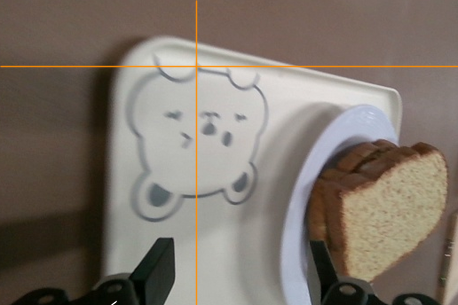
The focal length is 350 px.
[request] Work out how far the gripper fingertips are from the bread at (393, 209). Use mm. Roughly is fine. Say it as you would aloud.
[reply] one hundred ninety-three millimetres
